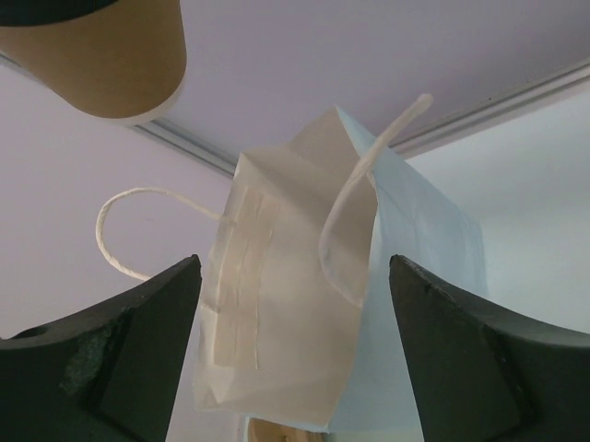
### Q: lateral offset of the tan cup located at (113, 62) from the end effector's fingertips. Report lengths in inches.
2.4 in to the left

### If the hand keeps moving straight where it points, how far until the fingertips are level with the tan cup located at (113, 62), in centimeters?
4.0 cm

